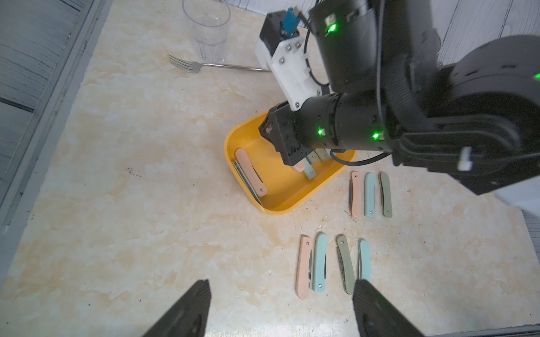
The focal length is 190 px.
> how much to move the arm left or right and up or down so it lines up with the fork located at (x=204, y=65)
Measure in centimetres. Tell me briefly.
Jog 15.0 cm left and 10.2 cm up.
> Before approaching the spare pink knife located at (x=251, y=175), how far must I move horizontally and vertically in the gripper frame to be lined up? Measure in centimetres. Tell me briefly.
Move the gripper 4.2 cm left and 7.2 cm down.
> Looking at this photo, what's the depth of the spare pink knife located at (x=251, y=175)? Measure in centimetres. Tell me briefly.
35.2 cm, roughly.
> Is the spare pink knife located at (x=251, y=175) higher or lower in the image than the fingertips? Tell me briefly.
In the image, the spare pink knife located at (x=251, y=175) appears higher than the fingertips.
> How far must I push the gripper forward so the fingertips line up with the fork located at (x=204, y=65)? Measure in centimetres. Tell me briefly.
That'd be 40.2 cm.
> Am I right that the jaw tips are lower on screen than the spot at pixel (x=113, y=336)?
No.
